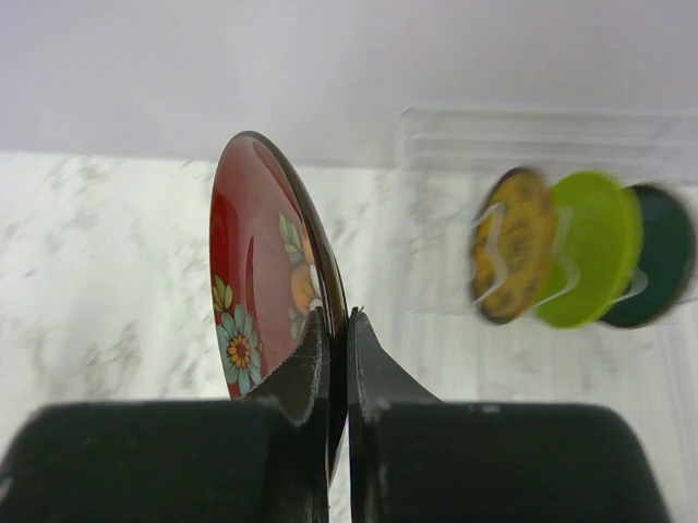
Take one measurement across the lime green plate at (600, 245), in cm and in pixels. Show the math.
Actual size ≈ 13.5 cm
Opposite edges: (582, 325), (602, 172)
Size in the image = √((602 − 582)² + (325 − 172)²) = 154 px
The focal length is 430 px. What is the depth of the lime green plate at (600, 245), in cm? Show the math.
Distance = focal length × actual size / size in the image = 430 × 13.5 / 154 = 37.7 cm
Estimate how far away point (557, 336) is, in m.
0.447
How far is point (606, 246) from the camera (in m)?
0.354
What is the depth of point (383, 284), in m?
0.478
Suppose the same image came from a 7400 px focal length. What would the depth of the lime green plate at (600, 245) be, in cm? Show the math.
Distance = focal length × actual size / size in the image = 7400 × 13.5 / 154 = 648.7 cm
